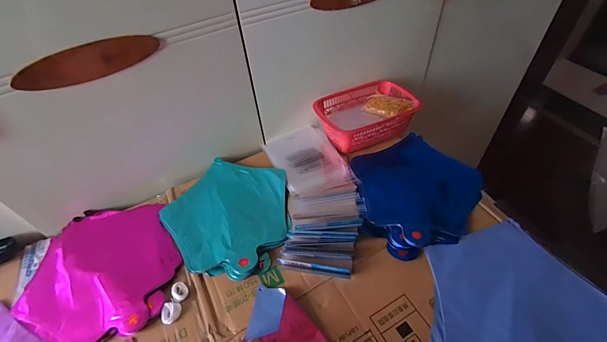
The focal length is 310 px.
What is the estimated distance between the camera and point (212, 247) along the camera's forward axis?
52.5cm

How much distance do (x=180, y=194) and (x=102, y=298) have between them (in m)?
0.222

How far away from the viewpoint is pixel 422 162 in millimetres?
640

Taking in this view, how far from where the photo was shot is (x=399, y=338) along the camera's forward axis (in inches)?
16.99

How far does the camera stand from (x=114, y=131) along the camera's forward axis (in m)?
0.593

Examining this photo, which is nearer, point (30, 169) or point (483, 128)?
point (30, 169)

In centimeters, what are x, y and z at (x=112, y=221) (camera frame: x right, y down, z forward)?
(-36.1, 9.6, 58.5)

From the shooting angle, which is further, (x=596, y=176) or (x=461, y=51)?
(x=596, y=176)

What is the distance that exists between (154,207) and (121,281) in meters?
0.154

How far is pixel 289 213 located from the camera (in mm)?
566

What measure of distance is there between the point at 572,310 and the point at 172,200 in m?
0.680

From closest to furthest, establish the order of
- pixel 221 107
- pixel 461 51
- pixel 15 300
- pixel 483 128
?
pixel 15 300, pixel 221 107, pixel 461 51, pixel 483 128

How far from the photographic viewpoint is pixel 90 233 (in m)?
0.568

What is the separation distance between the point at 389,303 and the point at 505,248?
21.5cm

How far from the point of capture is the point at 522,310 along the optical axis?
0.440 metres

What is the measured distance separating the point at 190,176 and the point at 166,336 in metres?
0.333

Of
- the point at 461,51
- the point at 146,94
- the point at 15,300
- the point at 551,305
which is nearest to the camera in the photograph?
the point at 551,305

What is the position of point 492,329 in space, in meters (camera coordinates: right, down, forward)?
(0.260, 0.218, 0.426)

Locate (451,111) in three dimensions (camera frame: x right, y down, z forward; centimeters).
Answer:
(61.9, -25.1, 129.7)

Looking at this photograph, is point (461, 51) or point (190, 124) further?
point (461, 51)

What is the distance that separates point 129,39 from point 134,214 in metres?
0.320

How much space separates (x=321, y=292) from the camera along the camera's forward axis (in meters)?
0.475

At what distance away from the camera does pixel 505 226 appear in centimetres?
53.1
